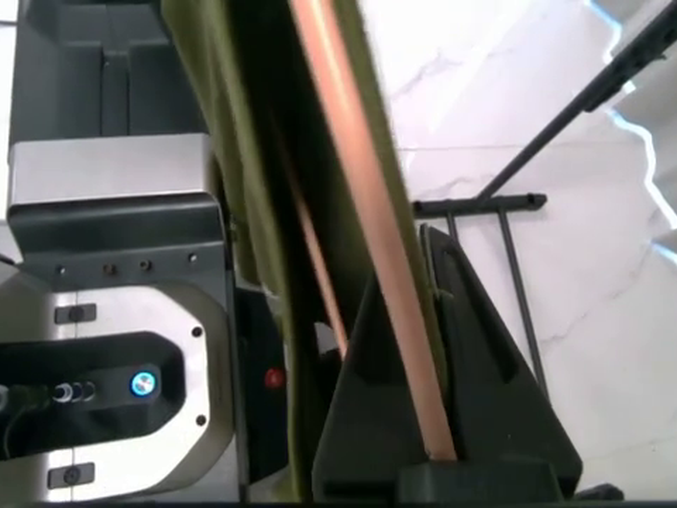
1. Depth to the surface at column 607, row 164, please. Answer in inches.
48.2 inches.
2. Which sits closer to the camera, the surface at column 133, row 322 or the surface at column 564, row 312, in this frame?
The surface at column 133, row 322.
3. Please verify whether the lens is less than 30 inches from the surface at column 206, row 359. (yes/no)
Yes.
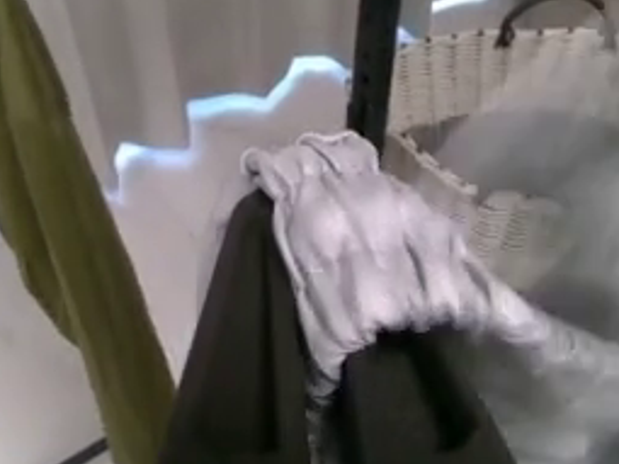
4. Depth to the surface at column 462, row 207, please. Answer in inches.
35.4 inches.
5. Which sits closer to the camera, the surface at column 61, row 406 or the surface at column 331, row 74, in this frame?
The surface at column 61, row 406.
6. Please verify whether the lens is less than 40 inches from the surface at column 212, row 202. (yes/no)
No.
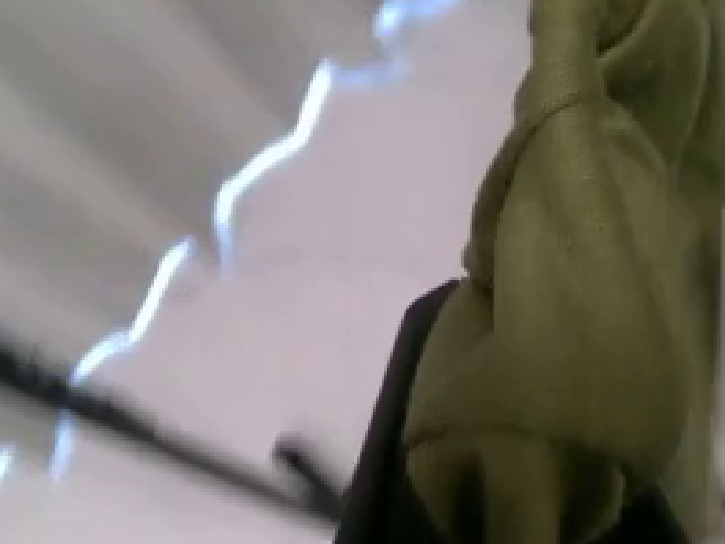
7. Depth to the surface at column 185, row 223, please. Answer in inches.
55.3 inches.
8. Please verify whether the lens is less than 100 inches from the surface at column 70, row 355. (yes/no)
Yes.
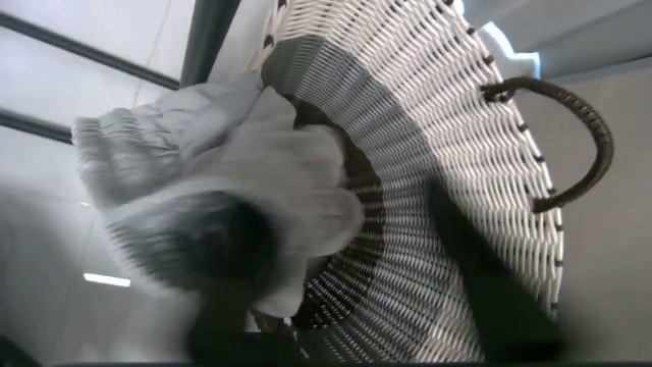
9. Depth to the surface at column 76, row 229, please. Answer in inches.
20.6 inches.
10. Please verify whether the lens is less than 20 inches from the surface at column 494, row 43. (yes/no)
No.
